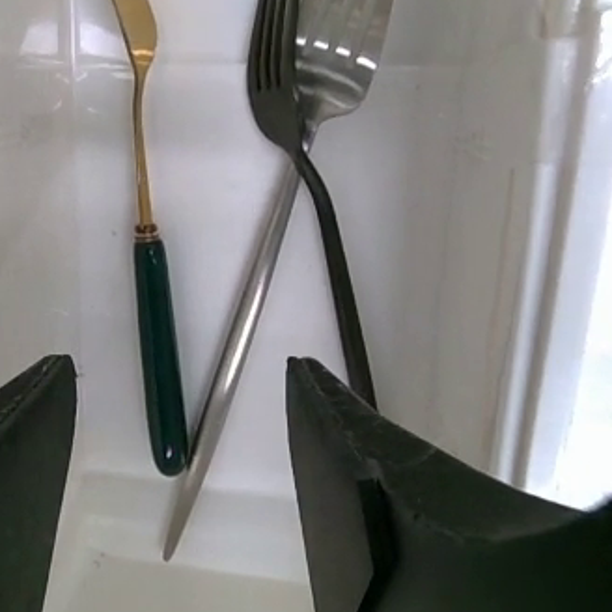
Distance from the fingertips to the silver fork at (349, 0): 5.1 in.
The approach-axis offset between the TCP and the teal handle at (153, 292) is 2.7 in.
The arm's lateral step to align the jaws with the teal handle at (153, 292) is 0.4 in left.
